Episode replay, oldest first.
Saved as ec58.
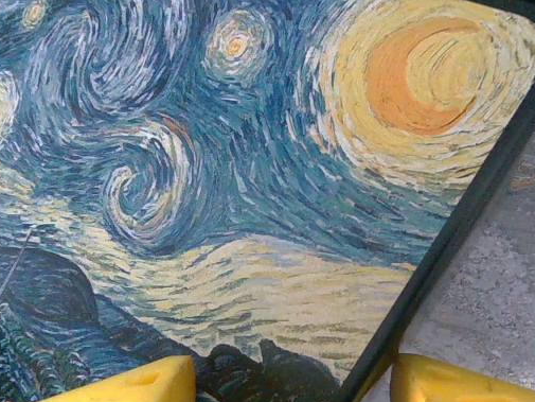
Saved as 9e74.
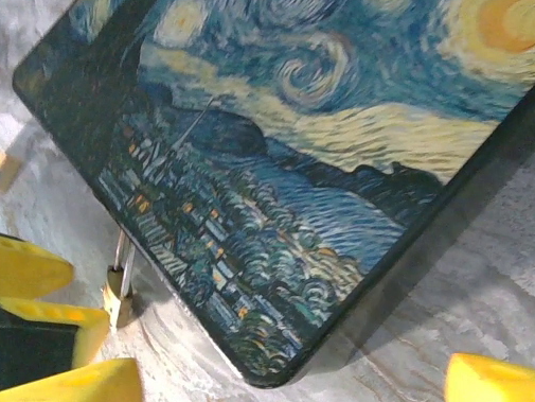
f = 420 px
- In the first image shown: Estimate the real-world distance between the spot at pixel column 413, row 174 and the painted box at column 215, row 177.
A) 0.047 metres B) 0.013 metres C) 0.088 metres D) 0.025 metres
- A) 0.047 metres
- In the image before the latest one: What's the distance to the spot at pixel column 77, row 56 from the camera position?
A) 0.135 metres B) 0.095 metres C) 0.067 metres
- A) 0.135 metres
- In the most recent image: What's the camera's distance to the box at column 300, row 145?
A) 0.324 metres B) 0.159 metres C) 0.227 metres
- B) 0.159 metres
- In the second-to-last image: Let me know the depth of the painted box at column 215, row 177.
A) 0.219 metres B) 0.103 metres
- B) 0.103 metres
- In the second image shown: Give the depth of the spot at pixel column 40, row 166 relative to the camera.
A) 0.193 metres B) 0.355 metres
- B) 0.355 metres
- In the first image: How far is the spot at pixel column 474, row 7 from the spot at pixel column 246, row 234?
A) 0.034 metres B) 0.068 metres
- B) 0.068 metres
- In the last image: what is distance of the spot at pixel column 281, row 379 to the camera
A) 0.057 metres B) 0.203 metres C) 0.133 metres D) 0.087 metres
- C) 0.133 metres
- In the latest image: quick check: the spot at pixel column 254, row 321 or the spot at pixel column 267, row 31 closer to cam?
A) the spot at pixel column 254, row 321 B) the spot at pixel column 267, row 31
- A) the spot at pixel column 254, row 321
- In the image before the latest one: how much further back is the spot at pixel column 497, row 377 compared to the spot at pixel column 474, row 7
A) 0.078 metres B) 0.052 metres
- B) 0.052 metres
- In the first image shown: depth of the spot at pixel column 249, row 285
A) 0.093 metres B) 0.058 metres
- A) 0.093 metres
